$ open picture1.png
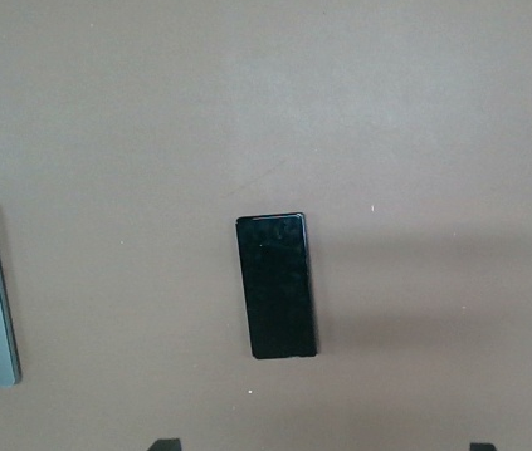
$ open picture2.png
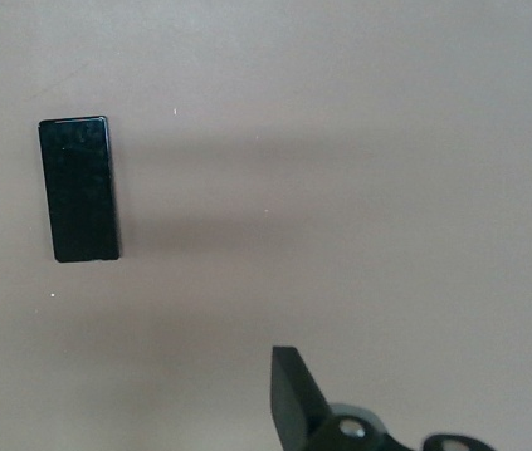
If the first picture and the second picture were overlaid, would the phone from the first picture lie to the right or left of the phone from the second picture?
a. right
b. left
a.
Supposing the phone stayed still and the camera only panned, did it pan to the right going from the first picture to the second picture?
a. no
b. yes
b.
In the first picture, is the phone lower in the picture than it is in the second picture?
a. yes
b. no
a.
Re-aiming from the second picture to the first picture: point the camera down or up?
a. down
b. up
b.
